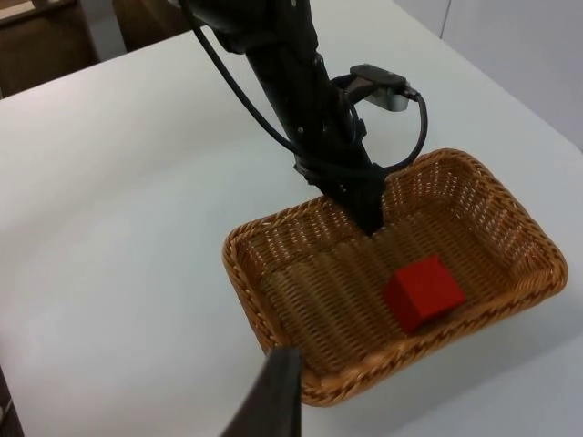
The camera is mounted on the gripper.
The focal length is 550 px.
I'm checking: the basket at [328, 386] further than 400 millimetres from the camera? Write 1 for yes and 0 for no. 1
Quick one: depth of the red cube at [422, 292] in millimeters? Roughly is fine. 504 millimetres.
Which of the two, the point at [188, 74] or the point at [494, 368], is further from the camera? The point at [188, 74], it's more distant.
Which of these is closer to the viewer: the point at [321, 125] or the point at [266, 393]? The point at [266, 393] is nearer the lens.
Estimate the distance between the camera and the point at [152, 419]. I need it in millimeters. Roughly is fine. The point at [152, 419] sits about 503 millimetres away.
